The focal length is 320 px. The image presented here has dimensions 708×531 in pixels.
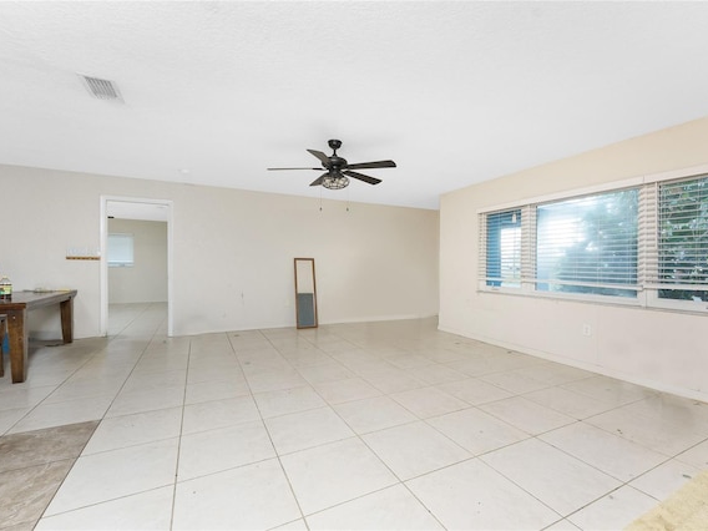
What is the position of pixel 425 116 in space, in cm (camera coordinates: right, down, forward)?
(66, -134, 284)

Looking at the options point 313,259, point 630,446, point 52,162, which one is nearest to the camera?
point 630,446

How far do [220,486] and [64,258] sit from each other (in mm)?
4816

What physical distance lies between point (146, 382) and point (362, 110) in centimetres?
329

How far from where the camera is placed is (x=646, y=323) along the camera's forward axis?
2981 mm

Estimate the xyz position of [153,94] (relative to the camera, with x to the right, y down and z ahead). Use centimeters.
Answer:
(-157, -135, 255)

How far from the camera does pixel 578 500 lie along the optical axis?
5.01 feet

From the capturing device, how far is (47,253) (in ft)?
15.3

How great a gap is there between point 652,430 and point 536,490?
1.30 meters

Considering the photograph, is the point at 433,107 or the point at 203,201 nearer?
the point at 433,107

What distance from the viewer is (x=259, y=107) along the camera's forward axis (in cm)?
274

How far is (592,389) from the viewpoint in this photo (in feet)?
9.57

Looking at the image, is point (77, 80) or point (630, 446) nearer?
point (630, 446)

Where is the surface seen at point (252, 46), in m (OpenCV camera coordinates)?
(-0.61, -1.34, 1.96)

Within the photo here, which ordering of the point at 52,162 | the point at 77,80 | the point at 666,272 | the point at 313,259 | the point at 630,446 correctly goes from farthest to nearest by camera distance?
the point at 313,259, the point at 52,162, the point at 666,272, the point at 77,80, the point at 630,446

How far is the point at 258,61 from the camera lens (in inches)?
83.0

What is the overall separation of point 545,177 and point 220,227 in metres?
4.97

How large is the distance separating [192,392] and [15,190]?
4.18m

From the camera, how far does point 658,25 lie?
1.70m

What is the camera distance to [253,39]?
190cm

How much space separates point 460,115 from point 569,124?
1.06 m

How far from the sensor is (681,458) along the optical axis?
1848 millimetres
